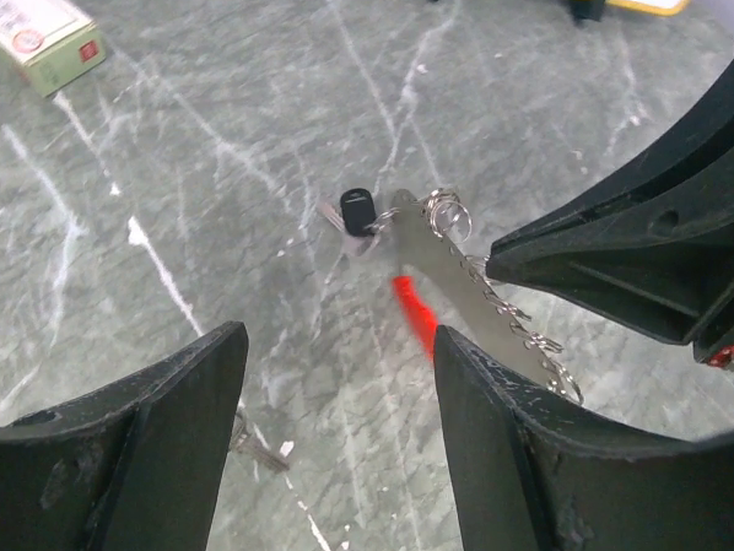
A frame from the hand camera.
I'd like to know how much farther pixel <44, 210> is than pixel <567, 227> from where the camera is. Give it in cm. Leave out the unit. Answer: 11.6
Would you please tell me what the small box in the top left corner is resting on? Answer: The grey, marble-look surface.
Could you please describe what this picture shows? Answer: Black gripper fingers reach in over a grey, white-veined marble-look surface that holds a metal chain, a small black item, a bright red piece and, in the corner, part of a small box.
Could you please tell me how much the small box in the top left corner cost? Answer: I'm sorry, but the photo can't tell me what the box cost.
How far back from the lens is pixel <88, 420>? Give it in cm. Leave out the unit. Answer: 7.5
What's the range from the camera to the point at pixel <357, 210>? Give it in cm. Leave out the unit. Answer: 32.8
